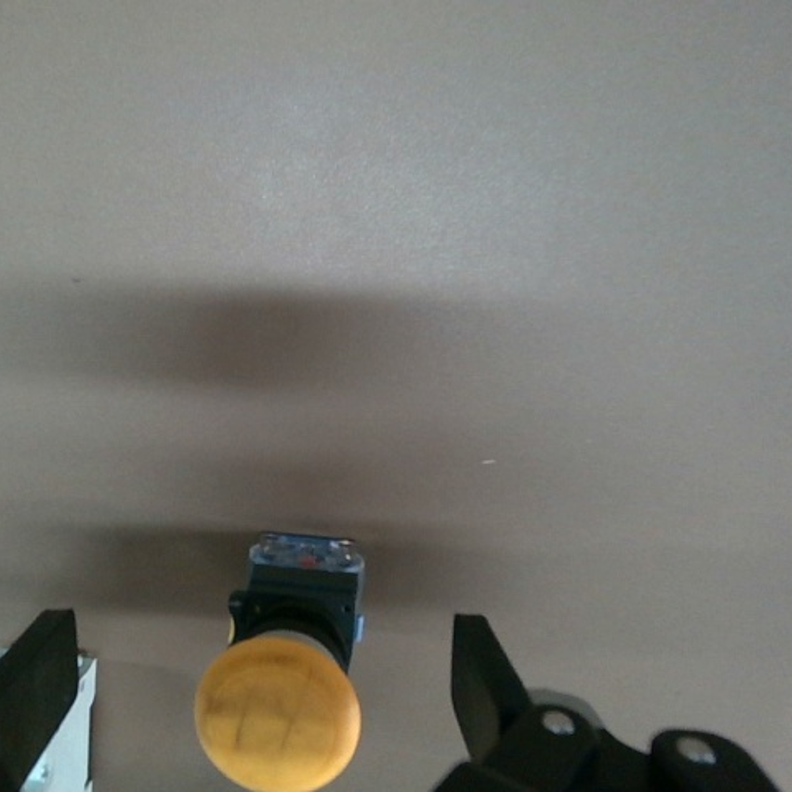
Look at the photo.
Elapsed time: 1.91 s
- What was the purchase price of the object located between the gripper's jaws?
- The photo cannot show that.
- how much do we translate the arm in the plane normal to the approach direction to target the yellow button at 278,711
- 0.1 inches to the right, then 0.3 inches down
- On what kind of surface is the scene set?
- The scene is set on a plain, smooth grey surface.
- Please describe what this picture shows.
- A push-button component with a round yellow-orange cap and a black body lies on a plain grey surface between the dark jaws of a gripper.
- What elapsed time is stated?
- 1.91 s
